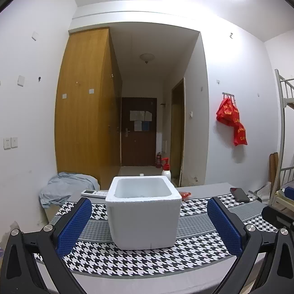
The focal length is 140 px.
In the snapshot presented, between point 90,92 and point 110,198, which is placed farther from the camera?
point 90,92

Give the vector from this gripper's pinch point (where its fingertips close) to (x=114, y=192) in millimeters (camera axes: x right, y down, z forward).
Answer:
(-84, 68, 199)

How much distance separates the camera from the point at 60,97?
140.8 cm

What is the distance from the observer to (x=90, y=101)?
146.0cm

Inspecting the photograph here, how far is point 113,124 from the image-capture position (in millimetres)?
2743

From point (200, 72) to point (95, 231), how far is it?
2.017 metres

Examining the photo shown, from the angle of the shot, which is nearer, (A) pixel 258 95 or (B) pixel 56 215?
(B) pixel 56 215

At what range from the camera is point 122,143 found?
13.364ft

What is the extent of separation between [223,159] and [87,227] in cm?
167.6

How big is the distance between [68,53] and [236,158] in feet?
8.769

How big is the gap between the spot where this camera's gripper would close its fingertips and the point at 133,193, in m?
0.338

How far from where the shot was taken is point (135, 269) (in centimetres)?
23.2

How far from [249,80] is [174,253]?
7.572 ft

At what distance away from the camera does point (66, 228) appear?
0.215ft

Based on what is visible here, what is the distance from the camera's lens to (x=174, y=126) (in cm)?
303.1

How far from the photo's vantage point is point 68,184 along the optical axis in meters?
1.277

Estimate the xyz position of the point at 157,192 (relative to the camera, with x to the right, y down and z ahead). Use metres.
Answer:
(0.035, 0.151, 0.447)

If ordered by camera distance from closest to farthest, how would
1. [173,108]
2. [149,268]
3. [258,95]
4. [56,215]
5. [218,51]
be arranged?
[149,268] → [56,215] → [218,51] → [258,95] → [173,108]

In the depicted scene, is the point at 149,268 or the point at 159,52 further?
the point at 159,52

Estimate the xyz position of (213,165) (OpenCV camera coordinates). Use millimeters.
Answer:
(814, 210, 1562)

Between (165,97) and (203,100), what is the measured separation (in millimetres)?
2215

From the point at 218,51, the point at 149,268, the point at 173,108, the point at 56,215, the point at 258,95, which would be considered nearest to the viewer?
the point at 149,268

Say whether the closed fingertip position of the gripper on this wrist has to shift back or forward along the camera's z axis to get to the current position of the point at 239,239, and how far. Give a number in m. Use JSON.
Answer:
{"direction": "back", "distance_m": 0.074}

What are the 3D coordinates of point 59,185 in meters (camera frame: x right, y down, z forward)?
(-0.922, 0.389, 1.214)

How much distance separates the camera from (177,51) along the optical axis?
82.43 inches

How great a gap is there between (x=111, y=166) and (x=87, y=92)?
54.75 inches

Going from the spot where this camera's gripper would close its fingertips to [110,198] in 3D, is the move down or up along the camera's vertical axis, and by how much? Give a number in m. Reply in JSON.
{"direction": "down", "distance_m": 0.071}
